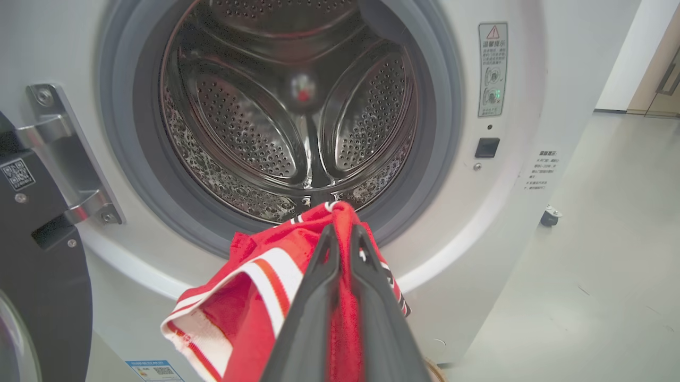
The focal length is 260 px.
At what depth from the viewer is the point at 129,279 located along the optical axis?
304mm

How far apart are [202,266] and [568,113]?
16.35 inches

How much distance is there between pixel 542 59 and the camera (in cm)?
21.1

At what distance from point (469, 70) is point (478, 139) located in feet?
0.224

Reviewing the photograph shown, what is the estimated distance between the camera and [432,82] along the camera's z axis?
0.746 feet

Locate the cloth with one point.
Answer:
[239, 307]

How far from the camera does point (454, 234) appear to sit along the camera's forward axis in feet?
1.043

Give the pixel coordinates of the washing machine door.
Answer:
[42, 275]

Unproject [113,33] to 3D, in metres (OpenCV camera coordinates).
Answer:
(-0.168, -0.125, 0.180)

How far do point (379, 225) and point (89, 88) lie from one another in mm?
298

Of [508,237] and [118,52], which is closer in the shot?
[118,52]

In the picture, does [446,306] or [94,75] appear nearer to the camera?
[94,75]

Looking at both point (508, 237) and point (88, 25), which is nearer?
point (88, 25)

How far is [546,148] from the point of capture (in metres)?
0.249

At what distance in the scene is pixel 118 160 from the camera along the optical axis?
0.763ft

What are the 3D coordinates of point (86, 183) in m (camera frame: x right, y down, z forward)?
(-0.233, -0.018, 0.227)

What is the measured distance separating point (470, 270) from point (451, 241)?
0.210 feet

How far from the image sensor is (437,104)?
0.771ft

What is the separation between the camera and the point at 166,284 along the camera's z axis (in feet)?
1.014
